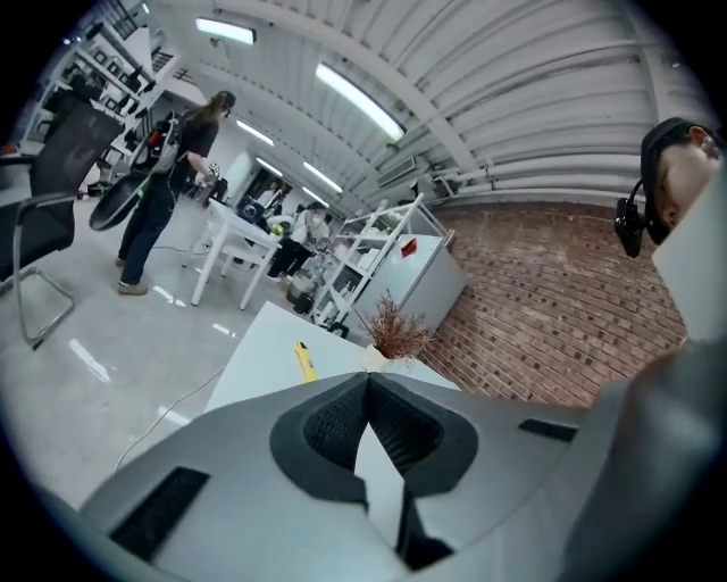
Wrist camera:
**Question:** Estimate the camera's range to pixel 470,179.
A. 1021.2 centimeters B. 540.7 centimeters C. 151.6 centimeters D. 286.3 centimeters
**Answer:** C

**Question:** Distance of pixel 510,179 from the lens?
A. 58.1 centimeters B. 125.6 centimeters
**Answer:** B

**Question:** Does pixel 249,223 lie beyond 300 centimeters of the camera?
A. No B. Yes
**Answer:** A

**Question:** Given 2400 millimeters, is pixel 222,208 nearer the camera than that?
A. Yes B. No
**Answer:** A

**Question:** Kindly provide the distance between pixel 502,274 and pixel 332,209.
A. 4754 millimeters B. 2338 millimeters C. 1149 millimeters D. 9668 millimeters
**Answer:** A

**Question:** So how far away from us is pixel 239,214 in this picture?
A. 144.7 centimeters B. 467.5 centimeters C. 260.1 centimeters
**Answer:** A

